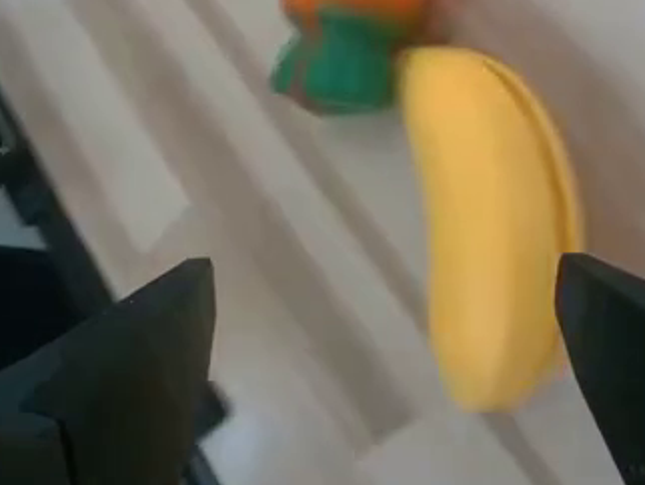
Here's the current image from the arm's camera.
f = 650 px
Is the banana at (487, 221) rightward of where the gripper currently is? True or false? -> True
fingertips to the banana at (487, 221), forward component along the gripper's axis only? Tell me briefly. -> Approx. 1.5 inches.
